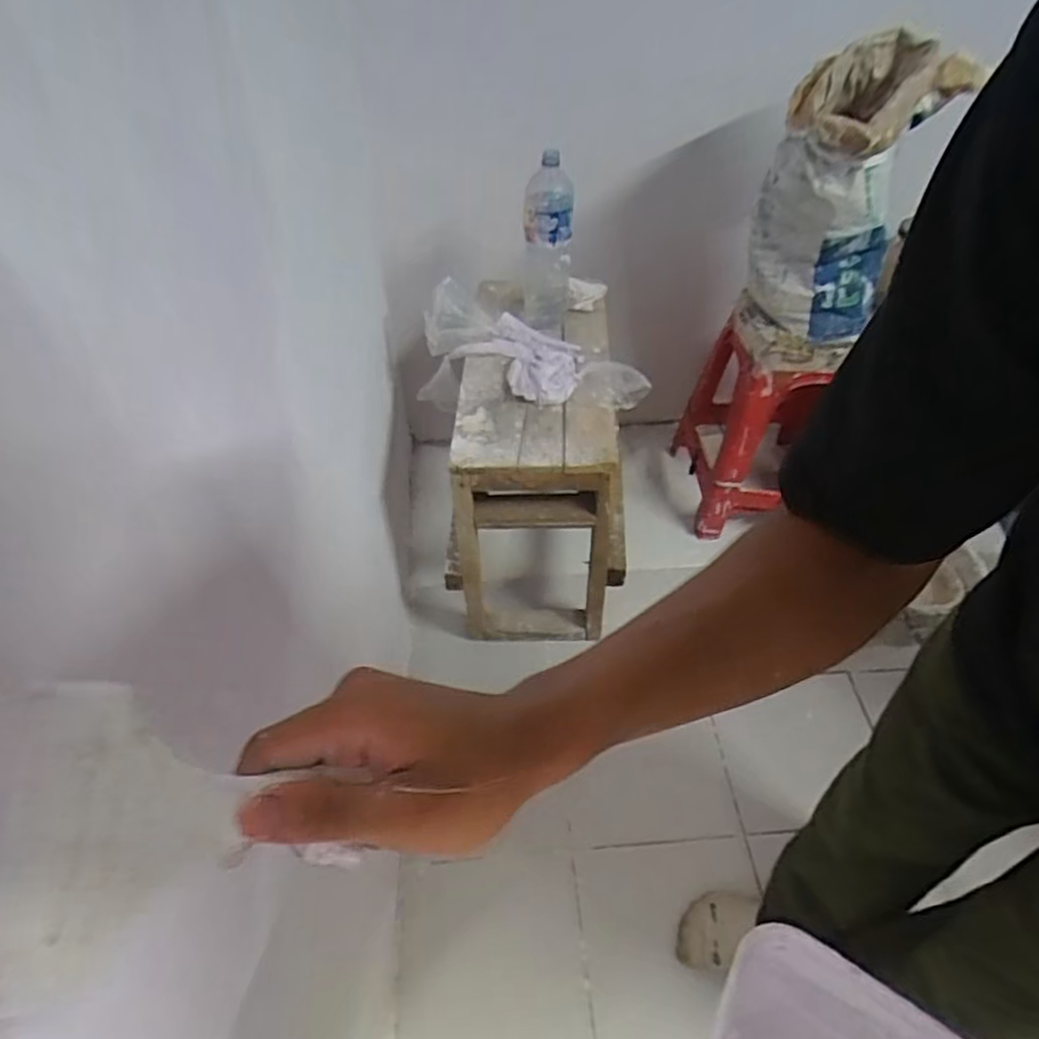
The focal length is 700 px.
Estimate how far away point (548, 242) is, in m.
1.248
